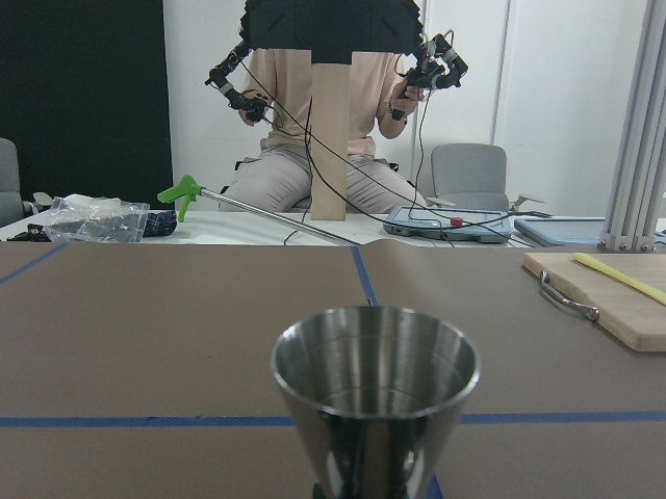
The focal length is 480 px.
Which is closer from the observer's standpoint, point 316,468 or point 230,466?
point 316,468

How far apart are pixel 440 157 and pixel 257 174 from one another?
4.034ft

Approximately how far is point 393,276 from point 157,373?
0.306 m

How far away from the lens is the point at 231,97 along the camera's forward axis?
4.769ft

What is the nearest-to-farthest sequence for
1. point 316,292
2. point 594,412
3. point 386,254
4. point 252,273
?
point 594,412
point 316,292
point 252,273
point 386,254

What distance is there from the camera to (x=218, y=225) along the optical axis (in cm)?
121.2

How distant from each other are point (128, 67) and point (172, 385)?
2318 millimetres

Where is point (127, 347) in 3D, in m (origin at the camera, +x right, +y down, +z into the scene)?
(-0.169, 0.078, 0.397)

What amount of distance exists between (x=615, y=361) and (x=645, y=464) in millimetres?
131

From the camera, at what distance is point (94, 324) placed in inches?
17.11

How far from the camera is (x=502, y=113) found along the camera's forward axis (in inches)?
100.91

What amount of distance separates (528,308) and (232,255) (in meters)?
0.368

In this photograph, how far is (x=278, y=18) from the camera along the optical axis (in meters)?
1.153

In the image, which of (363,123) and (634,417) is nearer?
(634,417)

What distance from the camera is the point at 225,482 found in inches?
10.21

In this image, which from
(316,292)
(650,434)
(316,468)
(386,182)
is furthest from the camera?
(386,182)

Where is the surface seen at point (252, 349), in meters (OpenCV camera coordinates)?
(-0.067, 0.081, 0.400)

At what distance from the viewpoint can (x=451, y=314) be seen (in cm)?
47.6

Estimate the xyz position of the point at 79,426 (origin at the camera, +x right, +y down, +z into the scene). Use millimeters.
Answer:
(-158, 109, 301)

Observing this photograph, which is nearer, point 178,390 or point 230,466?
point 230,466

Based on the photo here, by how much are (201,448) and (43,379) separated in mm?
149

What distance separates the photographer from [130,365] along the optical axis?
0.370 meters

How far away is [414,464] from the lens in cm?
18.7
